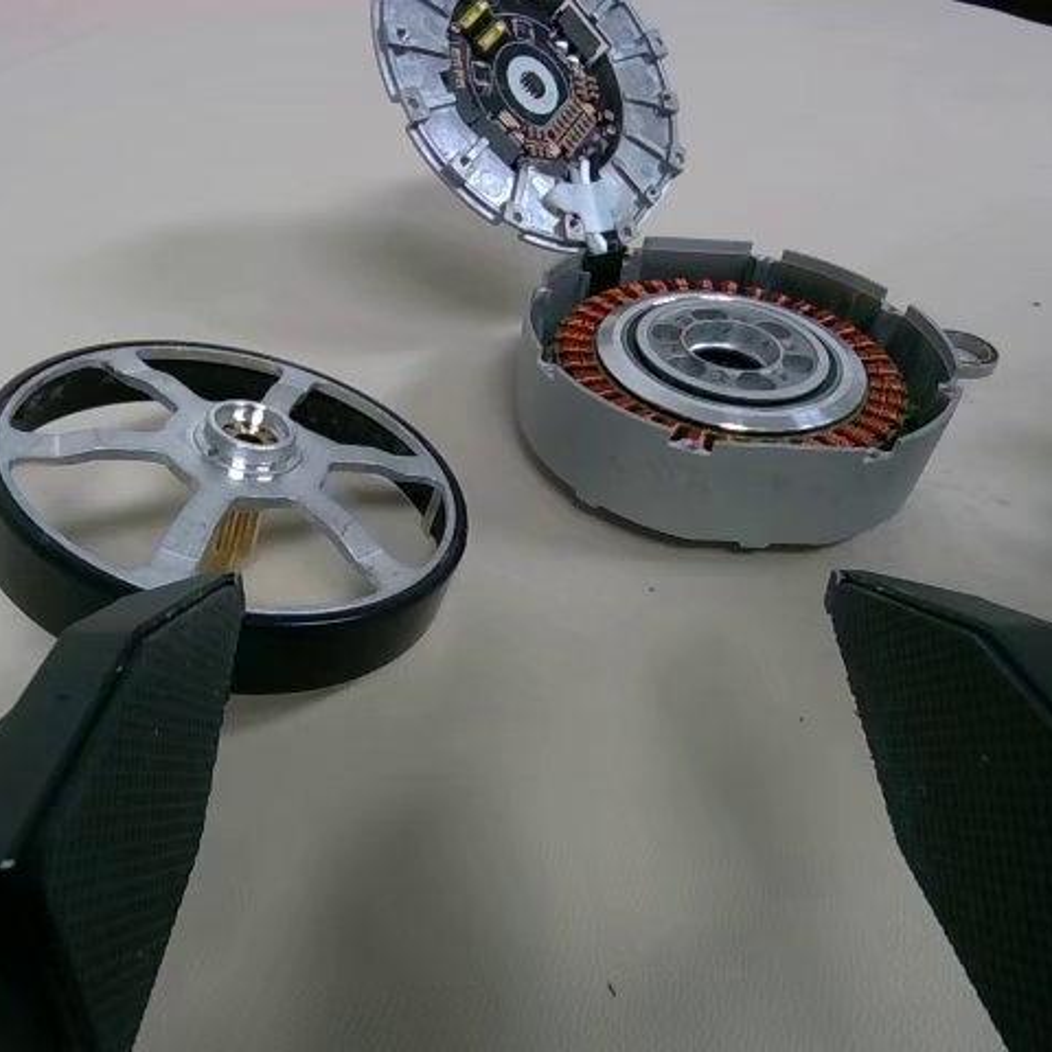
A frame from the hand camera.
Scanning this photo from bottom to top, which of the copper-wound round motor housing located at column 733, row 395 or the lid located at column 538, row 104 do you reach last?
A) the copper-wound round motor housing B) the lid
B
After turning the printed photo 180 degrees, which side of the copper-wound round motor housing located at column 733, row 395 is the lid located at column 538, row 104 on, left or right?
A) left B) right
B
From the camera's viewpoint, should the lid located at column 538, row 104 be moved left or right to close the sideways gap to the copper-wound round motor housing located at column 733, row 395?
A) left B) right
B
